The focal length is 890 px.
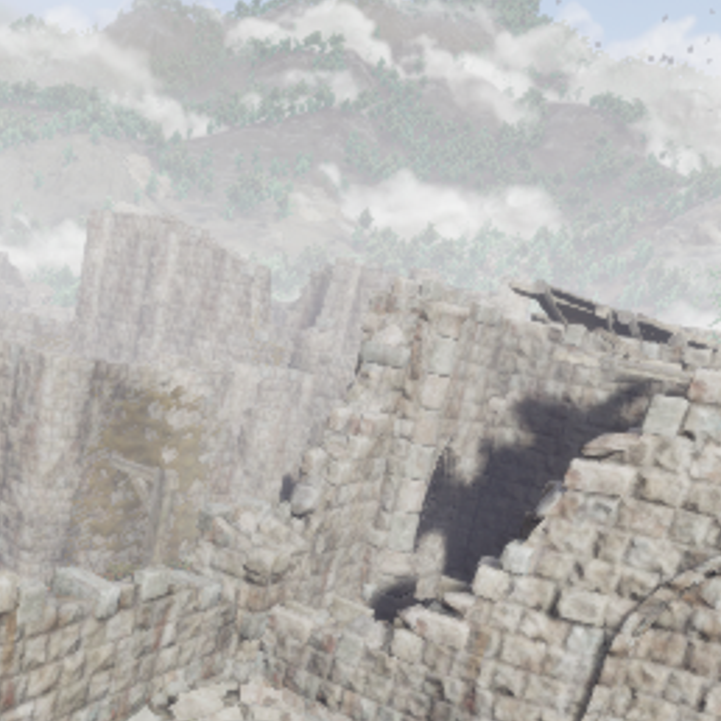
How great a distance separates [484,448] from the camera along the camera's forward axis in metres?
22.4

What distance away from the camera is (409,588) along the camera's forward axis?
58.1 ft

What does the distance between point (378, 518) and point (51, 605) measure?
869 cm

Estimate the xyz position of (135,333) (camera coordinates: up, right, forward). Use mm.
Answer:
(1292, -11899, 46736)

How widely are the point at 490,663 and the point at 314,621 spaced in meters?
2.75

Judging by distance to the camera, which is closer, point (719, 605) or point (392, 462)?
point (719, 605)

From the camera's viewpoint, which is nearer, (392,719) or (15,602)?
(15,602)

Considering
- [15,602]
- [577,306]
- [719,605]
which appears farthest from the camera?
[577,306]

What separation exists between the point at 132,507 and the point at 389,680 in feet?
45.6

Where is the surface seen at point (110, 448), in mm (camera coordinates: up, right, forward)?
(-2376, -6781, 23483)

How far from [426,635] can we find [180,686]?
11.7ft

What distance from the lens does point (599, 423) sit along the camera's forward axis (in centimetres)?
2177

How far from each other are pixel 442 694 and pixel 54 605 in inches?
225

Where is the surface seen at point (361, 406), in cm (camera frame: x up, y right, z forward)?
(-92, -5, 1661)

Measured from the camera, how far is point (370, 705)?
12.7 m

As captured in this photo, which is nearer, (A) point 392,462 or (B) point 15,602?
(B) point 15,602

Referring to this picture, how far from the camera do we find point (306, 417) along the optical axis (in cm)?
4146

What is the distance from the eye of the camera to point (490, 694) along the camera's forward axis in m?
12.0

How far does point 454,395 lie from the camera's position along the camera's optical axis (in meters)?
20.0

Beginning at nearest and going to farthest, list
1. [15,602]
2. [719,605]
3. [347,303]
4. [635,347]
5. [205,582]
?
[15,602] < [719,605] < [205,582] < [635,347] < [347,303]

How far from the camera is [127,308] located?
155 ft

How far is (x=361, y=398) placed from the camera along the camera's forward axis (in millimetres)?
16751

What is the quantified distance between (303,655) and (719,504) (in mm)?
5993
